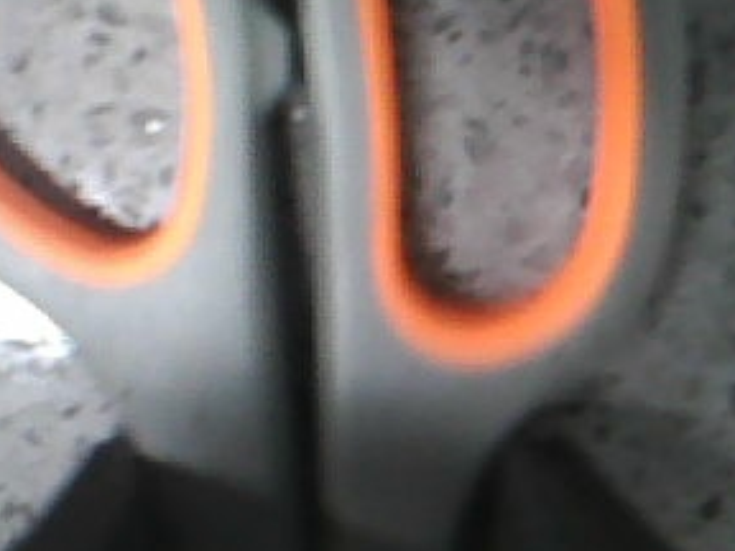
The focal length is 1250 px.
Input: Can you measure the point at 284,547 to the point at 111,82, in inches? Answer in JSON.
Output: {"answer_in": 1.8}
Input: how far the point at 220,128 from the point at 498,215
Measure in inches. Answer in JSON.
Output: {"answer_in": 1.2}
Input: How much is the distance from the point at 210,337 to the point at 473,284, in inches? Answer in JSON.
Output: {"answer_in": 1.0}
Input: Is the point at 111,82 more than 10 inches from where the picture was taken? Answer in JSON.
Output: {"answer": false}
